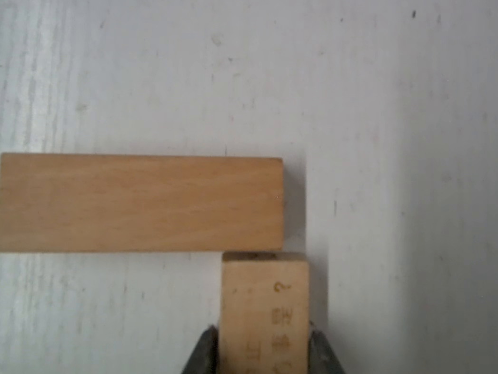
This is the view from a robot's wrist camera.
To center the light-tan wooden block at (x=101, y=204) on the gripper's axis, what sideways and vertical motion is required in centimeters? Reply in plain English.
I'd say 4.2 centimetres to the left and 4.2 centimetres up.

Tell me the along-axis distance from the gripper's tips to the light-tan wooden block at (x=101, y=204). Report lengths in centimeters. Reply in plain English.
Roughly 0.9 centimetres.

